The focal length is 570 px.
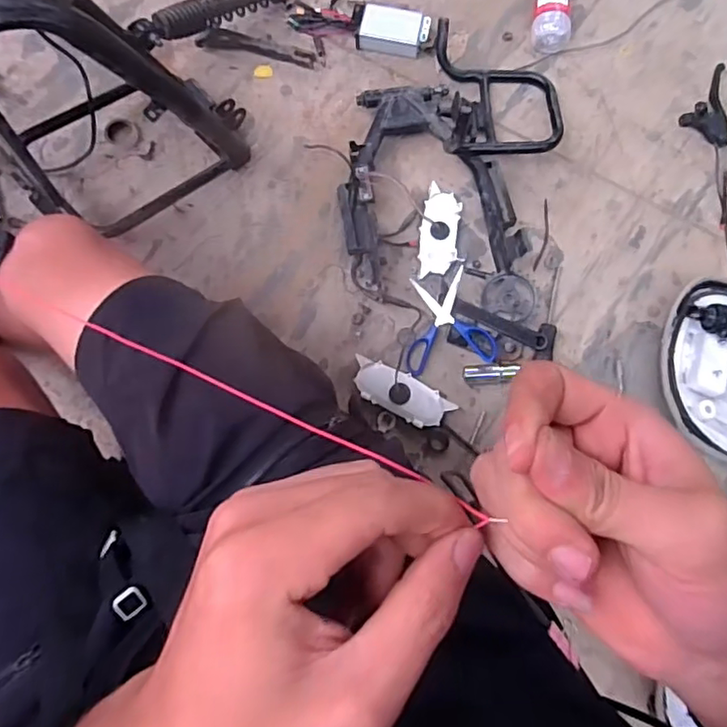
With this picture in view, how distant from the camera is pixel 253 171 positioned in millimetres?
857

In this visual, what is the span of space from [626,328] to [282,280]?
502 mm

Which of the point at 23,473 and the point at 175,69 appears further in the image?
the point at 175,69

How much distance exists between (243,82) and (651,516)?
0.903 metres

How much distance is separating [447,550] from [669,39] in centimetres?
100.3

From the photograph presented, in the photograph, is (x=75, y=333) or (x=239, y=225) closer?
(x=75, y=333)

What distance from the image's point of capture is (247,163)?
0.855 m

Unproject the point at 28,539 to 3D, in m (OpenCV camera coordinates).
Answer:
(-0.231, 0.115, 0.445)

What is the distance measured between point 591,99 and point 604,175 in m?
0.135

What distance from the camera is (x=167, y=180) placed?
86.1 centimetres

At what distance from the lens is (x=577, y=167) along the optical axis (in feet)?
2.711

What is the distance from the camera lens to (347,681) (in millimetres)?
181

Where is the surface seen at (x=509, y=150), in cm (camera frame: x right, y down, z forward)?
(21.8, -32.0, 79.1)

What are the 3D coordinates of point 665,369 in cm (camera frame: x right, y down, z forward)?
(39.4, 0.1, 72.5)

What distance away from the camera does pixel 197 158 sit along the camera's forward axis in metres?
0.859

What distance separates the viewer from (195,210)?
84.8 centimetres

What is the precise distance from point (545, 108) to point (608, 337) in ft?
1.236

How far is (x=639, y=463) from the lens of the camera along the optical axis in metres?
0.206

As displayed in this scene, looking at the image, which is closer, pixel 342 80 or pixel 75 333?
pixel 75 333

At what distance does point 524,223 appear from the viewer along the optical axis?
0.823m

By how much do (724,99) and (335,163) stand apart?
0.640m
